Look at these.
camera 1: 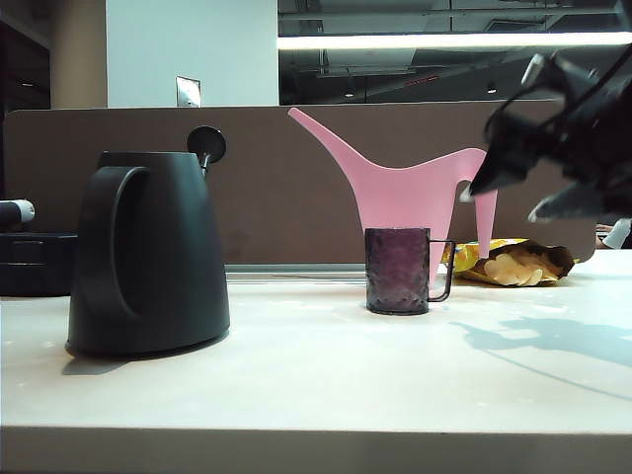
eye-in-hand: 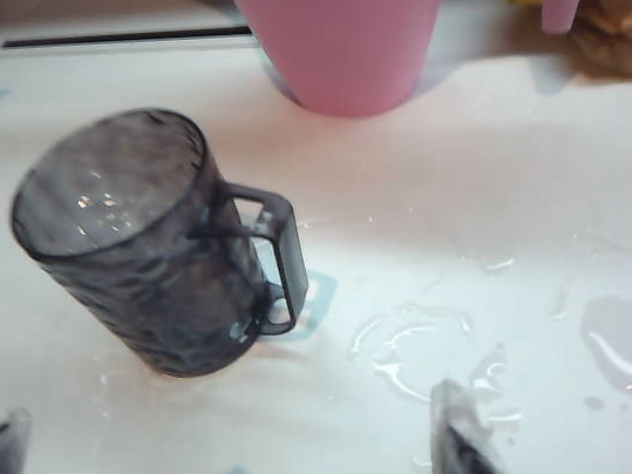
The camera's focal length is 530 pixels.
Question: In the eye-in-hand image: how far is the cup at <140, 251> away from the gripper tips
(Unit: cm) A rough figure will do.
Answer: 9

